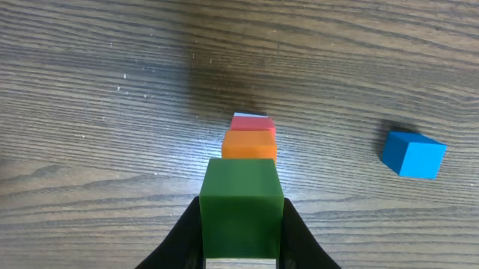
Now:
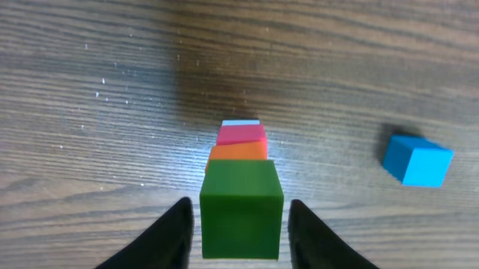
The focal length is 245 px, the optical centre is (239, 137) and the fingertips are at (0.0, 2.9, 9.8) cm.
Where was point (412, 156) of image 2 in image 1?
[408, 151]
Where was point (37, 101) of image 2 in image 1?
[64, 94]
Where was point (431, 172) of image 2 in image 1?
[426, 165]
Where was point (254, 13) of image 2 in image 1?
[263, 16]
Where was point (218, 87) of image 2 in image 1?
[229, 83]
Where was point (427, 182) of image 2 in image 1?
[422, 175]
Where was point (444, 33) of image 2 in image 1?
[438, 36]
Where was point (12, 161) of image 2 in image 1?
[38, 148]
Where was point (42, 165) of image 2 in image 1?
[65, 153]
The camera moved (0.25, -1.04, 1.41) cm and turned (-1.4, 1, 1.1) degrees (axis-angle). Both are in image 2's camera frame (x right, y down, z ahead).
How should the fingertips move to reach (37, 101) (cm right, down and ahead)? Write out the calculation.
Match in image 1: (64, 94)
Lens distortion: small
Without the rotation = (64, 94) rotated by (1.4, -1, -1.1) degrees = (56, 91)
Disparity in x = 56 − 37 = 19 px
Pixels from centre = 56 − 239 = -183 px
Depth = (focal length × move right − pixels from centre × move ahead) ÷ disparity = (245 × 0.25 − (-183) × 1.41) ÷ 19 = (61.25 − (-258.03)) ÷ 19 = 319.28 ÷ 19 = 16.8 cm
Right of the camera ≈ -14.1 cm
Down from the camera ≈ -2.5 cm
From the fingertips = (right, down, depth) − fingertips = (-14.1, -2.5, 16.8) − (0.0, 2.9, 9.8) = (-14.1, -5.4, 7.0) cm
Would the fingertips close on that exact spot? no
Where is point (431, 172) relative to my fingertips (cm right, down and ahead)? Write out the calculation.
Match in image 1: (426, 165)
Lens distortion: small
Without the rotation = (426, 165) rotated by (1.4, -1, -1.1) degrees = (419, 155)
Disparity in y = 155 − 172 = -17 px
Pixels from centre = 155 − 137 = 18 px
Depth = (focal length × move down − pixels from centre × move ahead) ÷ disparity = (245 × (-1.04) − 18 × 1.41) ÷ (-17) = (-254.8 − 25.38) ÷ (-17) = -280.18 ÷ (-17) = 16.5 cm
Right of the camera ≈ 13.1 cm
Down from the camera ≈ 2.4 cm
From the fingertips = (right, down, depth) − fingertips = (13.1, 2.4, 16.5) − (0.0, 2.9, 9.8) = (13.1, -0.5, 6.7) cm
Would the fingertips close on that exact spot? no
